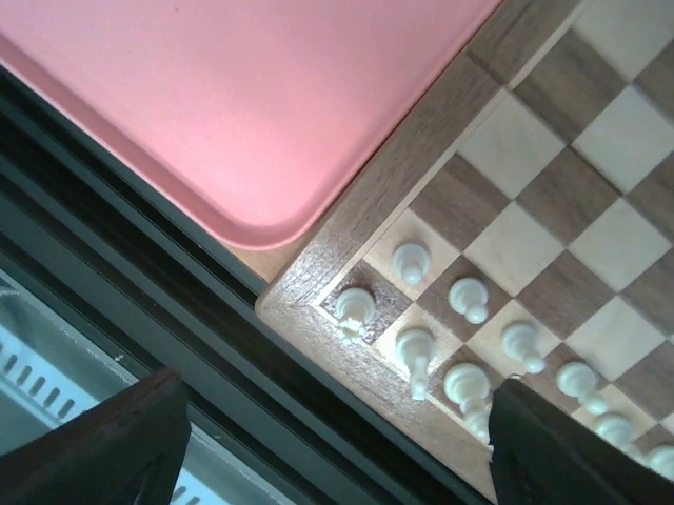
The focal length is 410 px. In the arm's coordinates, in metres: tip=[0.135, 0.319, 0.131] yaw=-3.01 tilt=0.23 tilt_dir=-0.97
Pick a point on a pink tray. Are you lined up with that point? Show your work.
Pink tray: at (246, 107)
Going straight down, the gripper lands at: (364, 278)
Gap right in the picture: about -0.057 m
Gap up in the picture: about 0.074 m
Picture right, in the arm's axes = (cos(yaw), sin(yaw)) = (cos(-3.01), sin(-3.01)) = (-0.991, -0.131)
Picture up, in the arm's axes = (-sin(yaw), cos(yaw)) = (0.131, -0.991)
Move = gap right * picture right + gap up * picture up = -0.057 * (-0.991, -0.131) + 0.074 * (0.131, -0.991) = (0.066, -0.066) m
Target = tip + move = (0.135, 0.319) + (0.066, -0.066) = (0.201, 0.253) m
Distance to move = sqrt(0.066^2 + (-0.066)^2) = 0.093 m
Lined up (within 0.02 m)? 0.093 >= 0.02, so no
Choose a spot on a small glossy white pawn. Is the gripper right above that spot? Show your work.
Small glossy white pawn: at (469, 295)
Going straight down, the gripper lands at: (364, 278)
Gap right in the picture: about 0.045 m
Gap up in the picture: about -0.004 m
Picture right, in the arm's axes = (cos(yaw), sin(yaw)) = (cos(-3.01), sin(-3.01)) = (-0.991, -0.131)
Picture up, in the arm's axes = (-sin(yaw), cos(yaw)) = (0.131, -0.991)
Move = gap right * picture right + gap up * picture up = 0.045 * (-0.991, -0.131) + (-0.004) * (0.131, -0.991) = (-0.045, -0.002) m
Target = tip + move = (0.135, 0.319) + (-0.045, -0.002) = (0.090, 0.317) m
Distance to move = sqrt((-0.045)^2 + (-0.002)^2) = 0.045 m
Lined up (within 0.02 m)? 0.045 >= 0.02, so no
